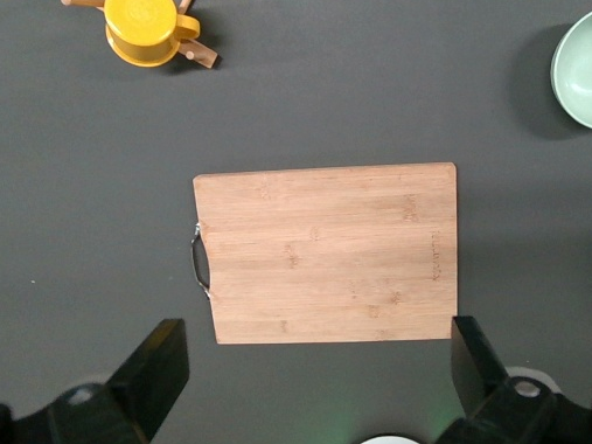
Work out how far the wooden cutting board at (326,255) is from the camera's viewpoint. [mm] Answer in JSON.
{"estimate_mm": 593}
